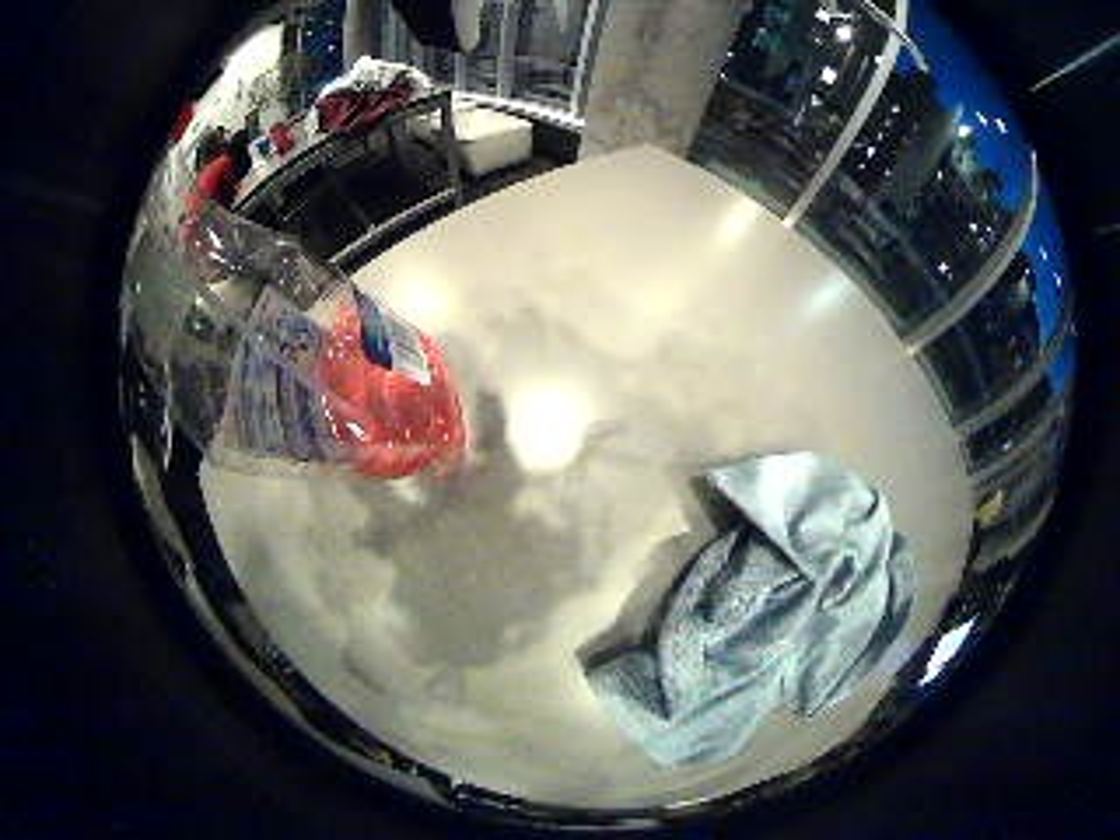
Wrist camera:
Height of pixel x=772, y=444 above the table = 0.0 centimetres
